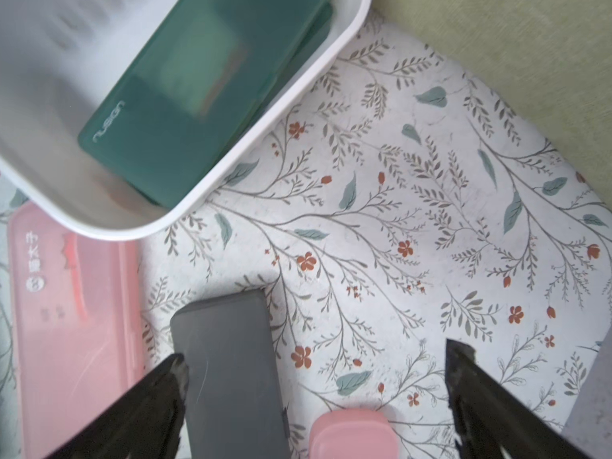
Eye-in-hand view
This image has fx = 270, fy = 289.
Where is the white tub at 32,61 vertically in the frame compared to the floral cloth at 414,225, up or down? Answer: Up.
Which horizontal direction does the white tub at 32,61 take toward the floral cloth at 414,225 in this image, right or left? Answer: Right.
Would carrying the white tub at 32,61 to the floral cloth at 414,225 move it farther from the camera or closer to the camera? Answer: Farther.
